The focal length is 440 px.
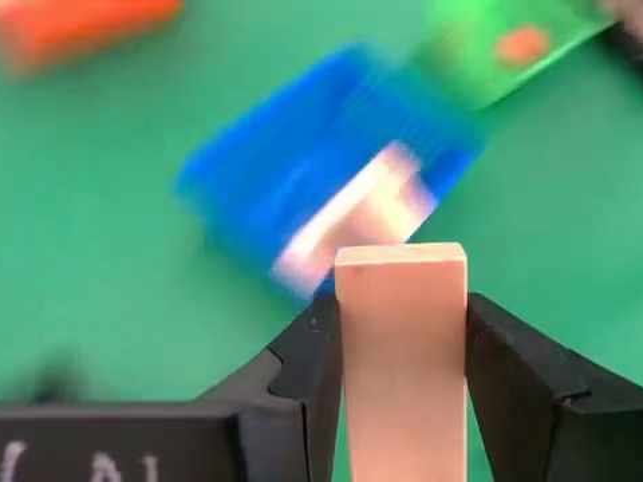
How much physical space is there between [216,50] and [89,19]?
81 mm

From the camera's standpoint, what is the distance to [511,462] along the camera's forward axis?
0.07 metres

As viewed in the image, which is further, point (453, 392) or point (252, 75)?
point (252, 75)

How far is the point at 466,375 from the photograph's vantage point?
0.10 meters

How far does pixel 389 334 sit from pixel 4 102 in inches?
11.47

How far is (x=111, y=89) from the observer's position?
0.30 meters

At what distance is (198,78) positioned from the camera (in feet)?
1.04

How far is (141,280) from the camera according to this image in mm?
252

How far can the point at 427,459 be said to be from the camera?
4.13 inches

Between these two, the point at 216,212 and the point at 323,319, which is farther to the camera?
the point at 216,212

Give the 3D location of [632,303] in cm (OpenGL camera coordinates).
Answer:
(24.9, -5.0, -32.4)

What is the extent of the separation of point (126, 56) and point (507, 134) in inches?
11.94

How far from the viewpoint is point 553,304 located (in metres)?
0.31

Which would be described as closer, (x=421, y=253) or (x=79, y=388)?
(x=421, y=253)

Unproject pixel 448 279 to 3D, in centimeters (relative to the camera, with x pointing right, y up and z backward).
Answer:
(2.8, -0.9, -9.5)

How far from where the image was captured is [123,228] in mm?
262

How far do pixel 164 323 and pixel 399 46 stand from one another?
0.984 ft
